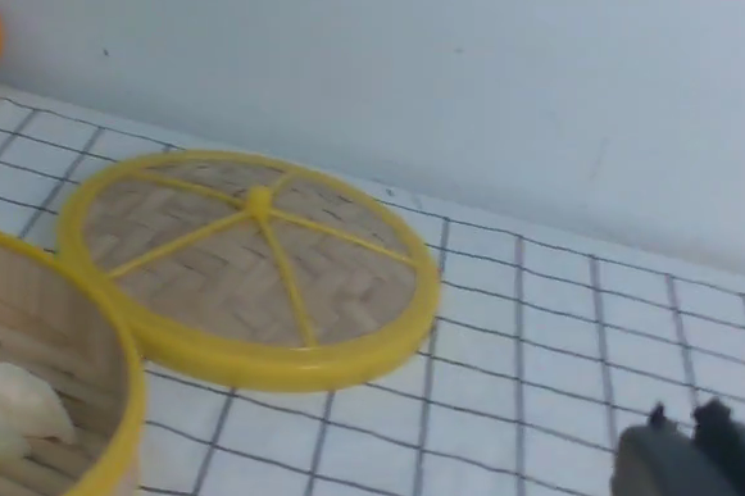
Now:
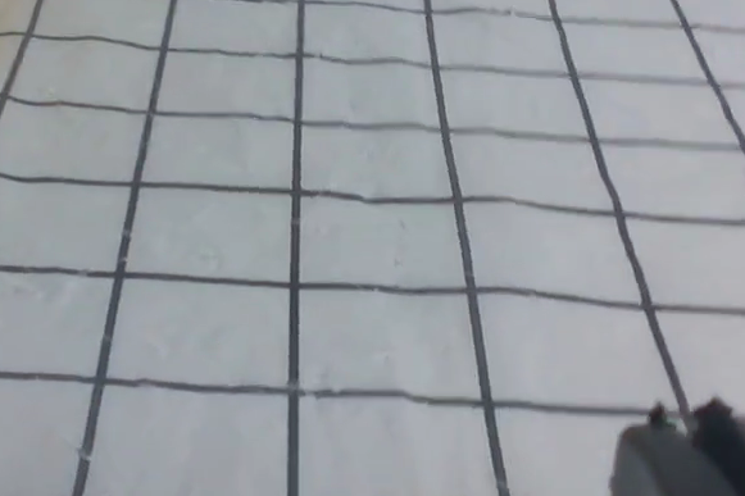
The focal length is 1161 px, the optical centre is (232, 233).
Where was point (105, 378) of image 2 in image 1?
out of view
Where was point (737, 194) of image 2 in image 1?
out of view
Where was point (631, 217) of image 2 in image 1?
out of view
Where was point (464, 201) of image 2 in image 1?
out of view
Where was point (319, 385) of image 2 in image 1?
out of view
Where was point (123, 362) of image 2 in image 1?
out of view
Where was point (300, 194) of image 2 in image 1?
out of view
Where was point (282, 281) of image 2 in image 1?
out of view
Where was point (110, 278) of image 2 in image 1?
out of view
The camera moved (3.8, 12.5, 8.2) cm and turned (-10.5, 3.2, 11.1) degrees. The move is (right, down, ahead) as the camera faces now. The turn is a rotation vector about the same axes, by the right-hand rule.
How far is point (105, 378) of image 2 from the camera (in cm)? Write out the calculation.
Match in image 1: out of view, so can't triangulate
Estimated depth ≈ 29.3 cm
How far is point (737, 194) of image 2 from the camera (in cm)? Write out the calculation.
Match in image 1: out of view, so can't triangulate
Estimated depth ≈ 36.2 cm
